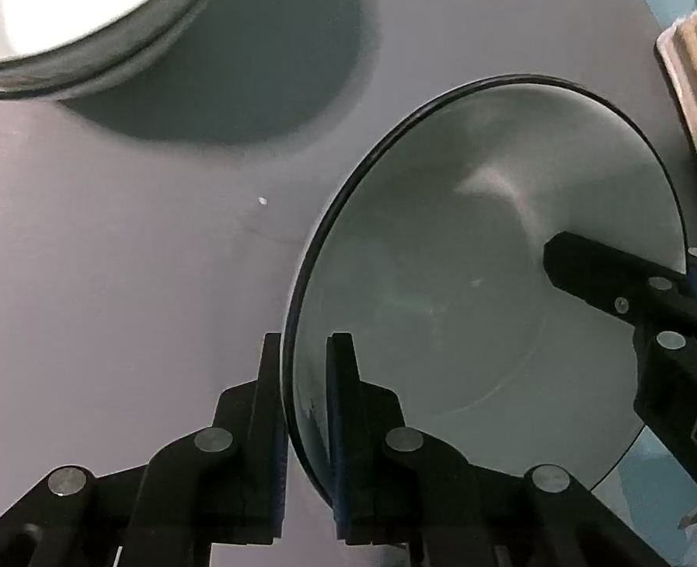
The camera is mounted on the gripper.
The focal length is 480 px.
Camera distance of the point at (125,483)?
About 0.069 m.
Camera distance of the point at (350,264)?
About 0.128 m.
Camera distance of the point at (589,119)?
About 0.098 m.
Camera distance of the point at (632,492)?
About 0.251 m.
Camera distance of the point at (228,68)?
About 0.154 m.
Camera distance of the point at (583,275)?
About 0.119 m.
